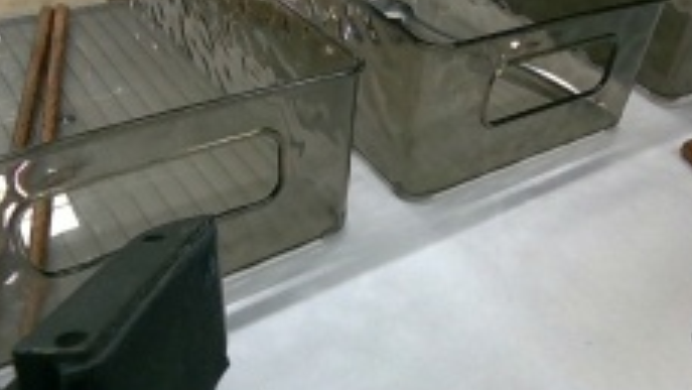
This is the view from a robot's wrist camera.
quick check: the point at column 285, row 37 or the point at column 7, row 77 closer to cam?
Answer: the point at column 285, row 37
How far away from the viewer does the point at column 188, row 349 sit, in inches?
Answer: approx. 3.4 inches
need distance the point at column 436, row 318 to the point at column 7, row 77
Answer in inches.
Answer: approx. 10.1 inches
